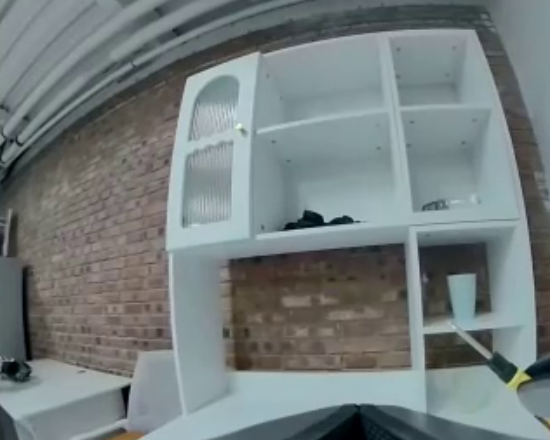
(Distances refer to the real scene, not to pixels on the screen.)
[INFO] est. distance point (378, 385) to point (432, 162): 80.8 centimeters
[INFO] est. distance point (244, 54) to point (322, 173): 100.3 centimeters
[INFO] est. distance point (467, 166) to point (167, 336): 146.8 centimeters
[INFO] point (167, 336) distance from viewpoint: 121.1 centimeters
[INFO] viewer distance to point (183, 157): 93.4 centimeters
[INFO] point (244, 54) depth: 151.1 centimeters
